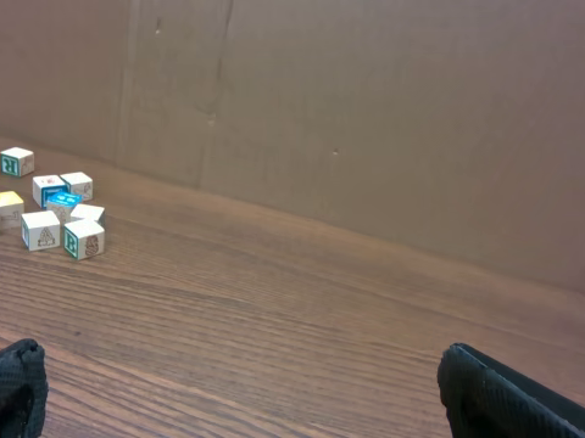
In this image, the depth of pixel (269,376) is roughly 33 cm.
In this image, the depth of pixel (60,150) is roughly 63 cm.
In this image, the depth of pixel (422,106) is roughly 56 cm.
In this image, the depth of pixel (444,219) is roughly 62 cm.
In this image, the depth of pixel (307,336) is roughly 39 cm.
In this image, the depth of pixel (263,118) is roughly 58 cm.
